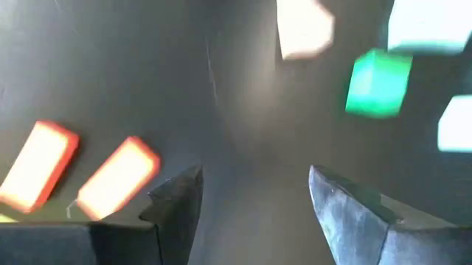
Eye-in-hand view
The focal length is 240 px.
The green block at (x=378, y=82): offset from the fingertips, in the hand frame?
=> Right by 9 cm, up by 3 cm, forward by 8 cm.
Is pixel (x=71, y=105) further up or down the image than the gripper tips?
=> Up.
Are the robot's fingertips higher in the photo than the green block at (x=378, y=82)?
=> No.
